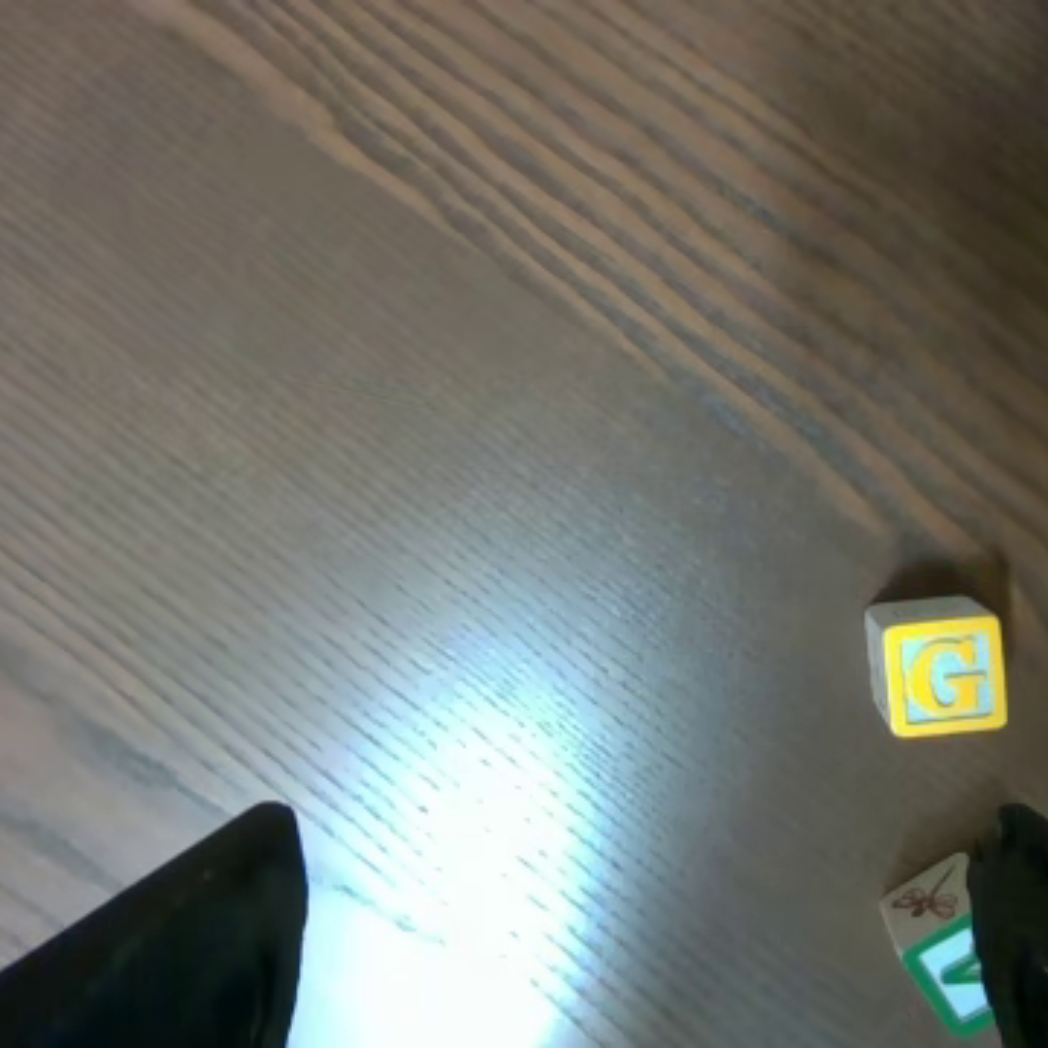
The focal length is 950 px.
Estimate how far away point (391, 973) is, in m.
0.30
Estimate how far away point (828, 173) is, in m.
0.26
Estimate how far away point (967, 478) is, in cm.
27.0
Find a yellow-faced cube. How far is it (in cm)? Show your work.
Location: (935, 641)
Edge pixels: (870, 672), (1003, 660)
Size in the image = sqrt((1003 - 870)^2 + (672 - 660)^2) = 134 px
True size ≈ 3.4 cm
Distance from the camera = focal length * true size / size in the image = 950 * 3.4 / 134 = 24.1 cm
